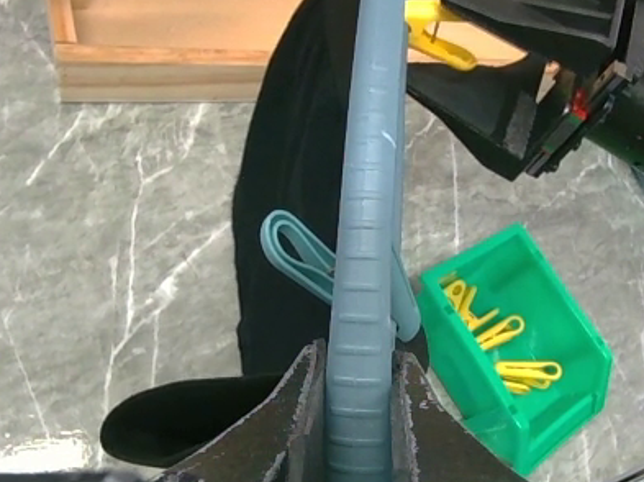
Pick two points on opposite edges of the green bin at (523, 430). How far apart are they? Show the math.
Actual span ≈ 13.2 cm
Opposite edges: (449, 392), (576, 302)
Span in pixels = √((576 − 449)² + (392 − 302)²) = 156 px
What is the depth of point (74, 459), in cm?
42.6
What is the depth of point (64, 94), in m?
0.516
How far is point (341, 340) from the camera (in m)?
0.125
